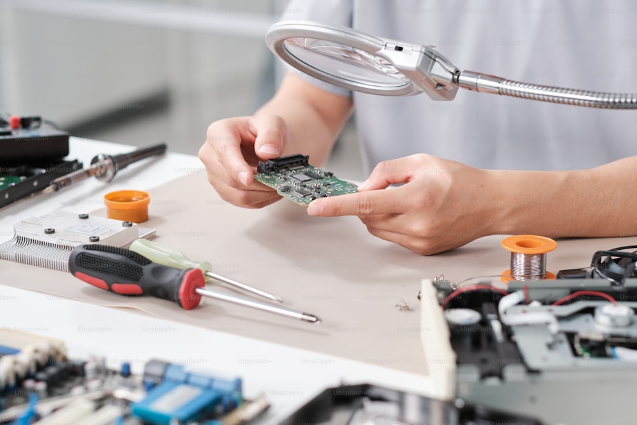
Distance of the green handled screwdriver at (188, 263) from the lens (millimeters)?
Its depth is about 842 millimeters.
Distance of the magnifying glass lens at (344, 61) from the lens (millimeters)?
Its depth is about 803 millimeters.
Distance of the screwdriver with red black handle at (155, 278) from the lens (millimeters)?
Its depth is about 796 millimeters.
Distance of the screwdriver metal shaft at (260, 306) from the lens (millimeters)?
Its depth is about 777 millimeters.
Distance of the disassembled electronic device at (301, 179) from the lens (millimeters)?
Its depth is about 917 millimeters.
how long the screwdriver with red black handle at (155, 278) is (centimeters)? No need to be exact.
Somewhere around 20 centimeters.
